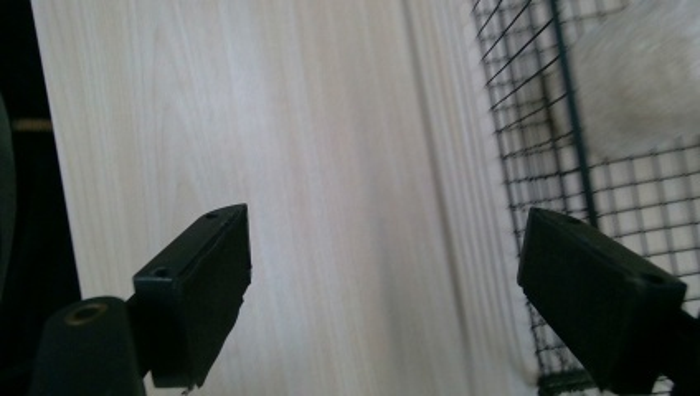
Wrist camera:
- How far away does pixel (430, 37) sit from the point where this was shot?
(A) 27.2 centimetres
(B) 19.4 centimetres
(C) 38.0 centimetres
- (B)
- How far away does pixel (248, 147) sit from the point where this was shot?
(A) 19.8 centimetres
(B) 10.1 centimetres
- (A)
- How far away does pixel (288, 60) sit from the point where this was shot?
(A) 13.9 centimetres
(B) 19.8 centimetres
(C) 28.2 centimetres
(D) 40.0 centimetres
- (B)
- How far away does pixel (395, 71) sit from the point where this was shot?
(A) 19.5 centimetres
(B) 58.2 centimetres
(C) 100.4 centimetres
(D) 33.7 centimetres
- (A)
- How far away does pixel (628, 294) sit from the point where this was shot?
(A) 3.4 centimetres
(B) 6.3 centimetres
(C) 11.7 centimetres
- (B)
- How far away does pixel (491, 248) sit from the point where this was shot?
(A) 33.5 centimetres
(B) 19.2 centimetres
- (B)
